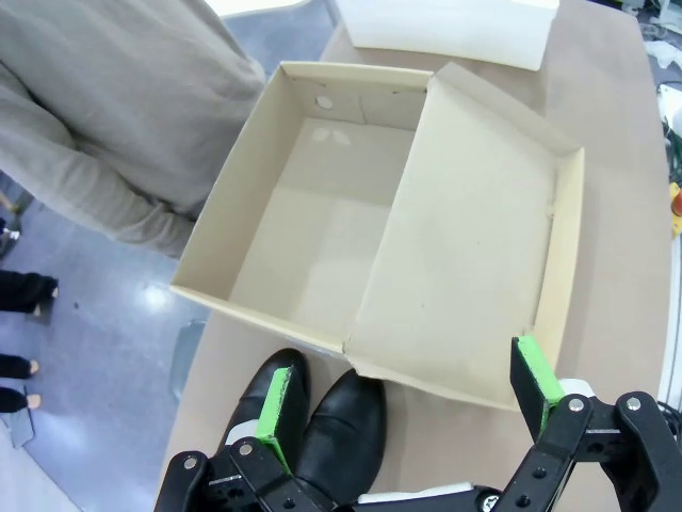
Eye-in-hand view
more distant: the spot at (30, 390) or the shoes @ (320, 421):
the spot at (30, 390)
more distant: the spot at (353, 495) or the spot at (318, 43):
the spot at (318, 43)
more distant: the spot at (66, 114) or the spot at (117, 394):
the spot at (117, 394)
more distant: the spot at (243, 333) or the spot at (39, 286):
the spot at (39, 286)
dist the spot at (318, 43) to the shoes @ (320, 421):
2005 mm
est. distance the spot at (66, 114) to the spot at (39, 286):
2025 mm
